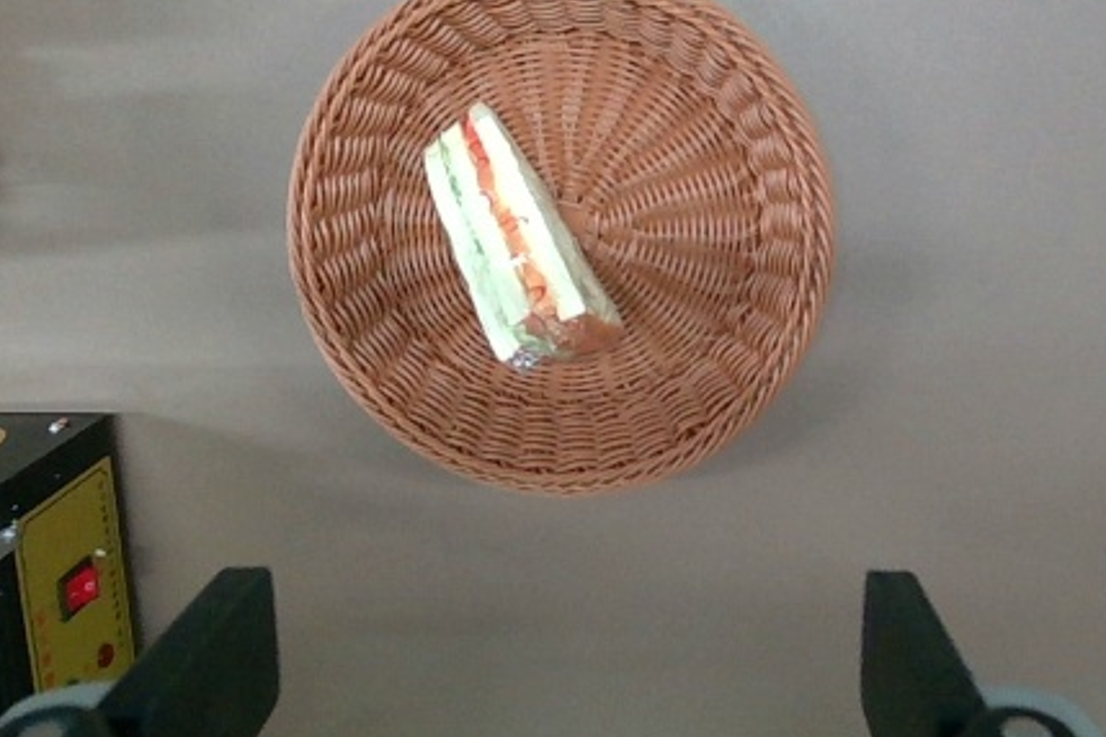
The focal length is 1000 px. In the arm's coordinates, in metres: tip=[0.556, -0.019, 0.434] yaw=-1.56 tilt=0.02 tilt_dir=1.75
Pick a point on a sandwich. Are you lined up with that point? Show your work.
Sandwich: at (545, 310)
Where the gripper would land: (641, 233)
Gap right in the picture ≈ -0.044 m
Gap up in the picture ≈ -0.023 m
Picture right, in the arm's axes = (cos(yaw), sin(yaw)) = (cos(-1.56), sin(-1.56)) = (0.011, -1.000)
Picture up, in the arm's axes = (-sin(yaw), cos(yaw)) = (1.000, 0.011)
Move = gap right × picture right + gap up × picture up = -0.044 × (0.011, -1.000) + (-0.023) × (1.000, 0.011) = (-0.023, 0.044) m
New position = tip + move = (0.556, -0.019) + (-0.023, 0.044) = (0.533, 0.025) m
Length of the move = √((-0.023)² + 0.044²) = 0.050 m
Lined up (within 0.02 m)? 0.050 ≥ 0.02, so no
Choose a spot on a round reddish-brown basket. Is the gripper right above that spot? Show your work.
Round reddish-brown basket: at (671, 137)
Where the gripper would land: (641, 233)
Gap right in the picture ≈ 0.018 m
Gap up in the picture ≈ 0.054 m
Picture right, in the arm's axes = (cos(yaw), sin(yaw)) = (cos(-1.56), sin(-1.56)) = (0.011, -1.000)
Picture up, in the arm's axes = (-sin(yaw), cos(yaw)) = (1.000, 0.011)
Move = gap right × picture right + gap up × picture up = 0.018 × (0.011, -1.000) + 0.054 × (1.000, 0.011) = (0.054, -0.017) m
New position = tip + move = (0.556, -0.019) + (0.054, -0.017) = (0.610, -0.036) m
Length of the move = √(0.054² + (-0.017)²) = 0.057 m
Lined up (within 0.02 m)? 0.057 ≥ 0.02, so no
